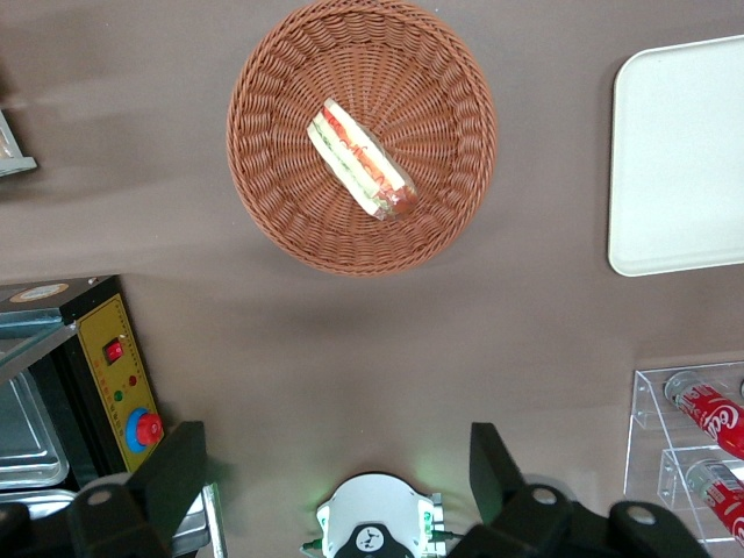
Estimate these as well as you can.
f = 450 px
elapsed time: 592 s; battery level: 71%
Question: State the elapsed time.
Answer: 592 s

Question: How far ahead along the tool axis is the basket near (280, 185) from the TCP? Measure in cm.
Answer: 40.5

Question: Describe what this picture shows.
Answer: A wrapped sandwich sits in a round wicker basket on a grey-brown surface, surrounded by a white tray, red bottles in a clear rack and a black-and-yellow appliance.

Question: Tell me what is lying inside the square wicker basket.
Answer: The wicker basket is round, not square, and a wrapped sandwich is lying in it.

Question: The gripper must shift which way to line up with the basket near (280, 185), left or right?
Answer: left

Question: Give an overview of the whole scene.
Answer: The camera looks down on a grey-brown surface with a wicker basket holding a wrapped sandwich near the top and a white tray to the right. A black appliance with a yellow control panel is on the left, and red-labelled bottles lie in a clear rack at the lower right. Black gripper parts and a white device with green lights appear along the bottom edge.

Question: On the wrist camera, does the arm need to shift up or down to be pointed dead at the basket near (280, 185)?
Answer: up

Question: How long is a straight line from the fingertips to the sandwich near (362, 159)? Measure in cm.
Answer: 33.9

